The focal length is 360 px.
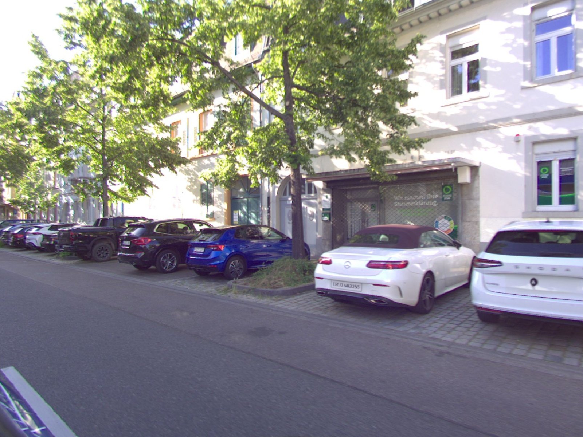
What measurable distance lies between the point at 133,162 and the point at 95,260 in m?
5.05

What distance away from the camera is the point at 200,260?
31.4ft

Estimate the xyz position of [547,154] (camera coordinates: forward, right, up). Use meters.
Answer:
(9.97, 7.11, 1.73)

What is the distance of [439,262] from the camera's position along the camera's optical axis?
6.15 m

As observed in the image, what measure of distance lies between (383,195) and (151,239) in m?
8.32

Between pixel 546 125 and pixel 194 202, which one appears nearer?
pixel 546 125

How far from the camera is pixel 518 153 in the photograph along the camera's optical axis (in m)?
10.3

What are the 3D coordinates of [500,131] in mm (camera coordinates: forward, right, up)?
(10560, 6110, 2477)

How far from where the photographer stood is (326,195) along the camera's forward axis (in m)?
14.8

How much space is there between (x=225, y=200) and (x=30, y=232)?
10.8m

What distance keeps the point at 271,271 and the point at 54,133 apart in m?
13.3

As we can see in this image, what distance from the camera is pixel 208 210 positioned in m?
20.3

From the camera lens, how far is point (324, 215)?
1464 cm

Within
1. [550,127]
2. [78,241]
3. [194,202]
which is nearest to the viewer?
[550,127]

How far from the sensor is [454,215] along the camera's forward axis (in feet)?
38.2

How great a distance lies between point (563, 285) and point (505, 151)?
7.71 m

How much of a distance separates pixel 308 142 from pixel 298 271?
514 centimetres

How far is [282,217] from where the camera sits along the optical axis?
55.3 ft

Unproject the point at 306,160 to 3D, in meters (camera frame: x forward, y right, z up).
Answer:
(9.15, 0.38, 1.43)

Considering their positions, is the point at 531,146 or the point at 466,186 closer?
the point at 531,146

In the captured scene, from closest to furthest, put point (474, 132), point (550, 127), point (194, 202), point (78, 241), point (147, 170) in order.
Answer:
point (550, 127), point (474, 132), point (78, 241), point (147, 170), point (194, 202)

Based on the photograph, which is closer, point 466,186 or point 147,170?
point 466,186

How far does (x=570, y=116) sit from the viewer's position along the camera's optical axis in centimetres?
946
